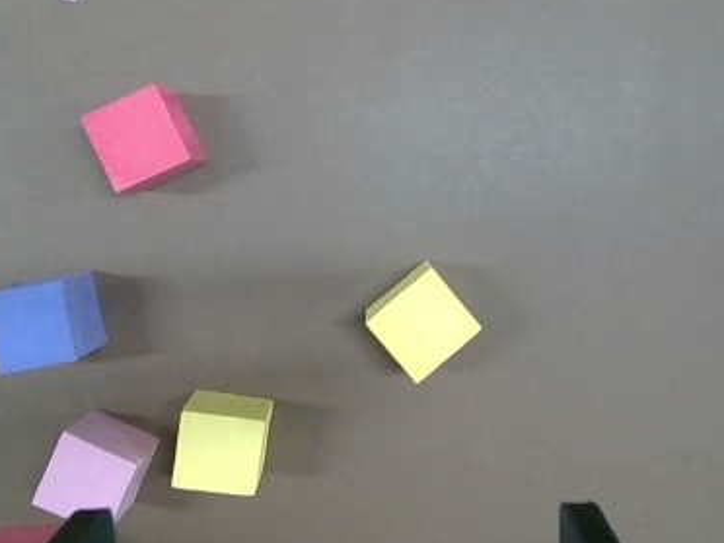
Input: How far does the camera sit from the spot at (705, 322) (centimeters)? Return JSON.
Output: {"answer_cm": 60.9}
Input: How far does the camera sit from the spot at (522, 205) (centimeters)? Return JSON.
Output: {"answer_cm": 60.0}
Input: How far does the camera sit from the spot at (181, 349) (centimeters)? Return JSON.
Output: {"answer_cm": 61.7}
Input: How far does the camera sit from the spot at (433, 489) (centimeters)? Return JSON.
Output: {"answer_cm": 62.7}
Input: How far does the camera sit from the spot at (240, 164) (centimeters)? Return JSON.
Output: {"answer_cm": 60.0}
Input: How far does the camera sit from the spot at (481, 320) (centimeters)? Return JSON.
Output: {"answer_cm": 61.1}
